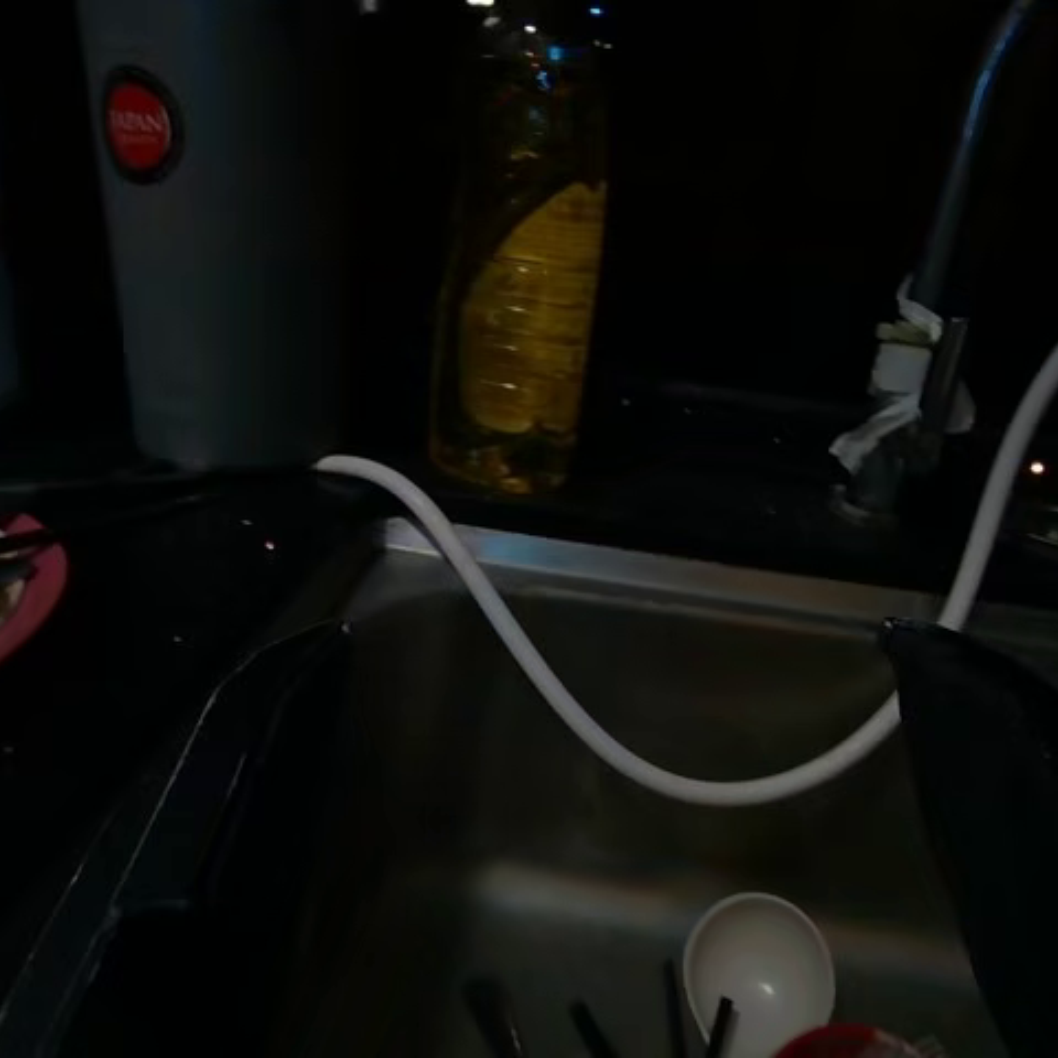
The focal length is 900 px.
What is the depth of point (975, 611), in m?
0.461
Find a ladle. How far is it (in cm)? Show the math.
Position in the image: (759, 966)
Opposite edges: (682, 975), (834, 975)
Size in the image = 834 - 682 = 152 px
True size ≈ 7.3 cm
Depth = focal length × true size / size in the image = 900 × 7.3 / 152 = 43.2 cm
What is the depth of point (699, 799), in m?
0.432
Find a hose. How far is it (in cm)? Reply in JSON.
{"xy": [569, 704], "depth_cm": 43.1}
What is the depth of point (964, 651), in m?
0.096
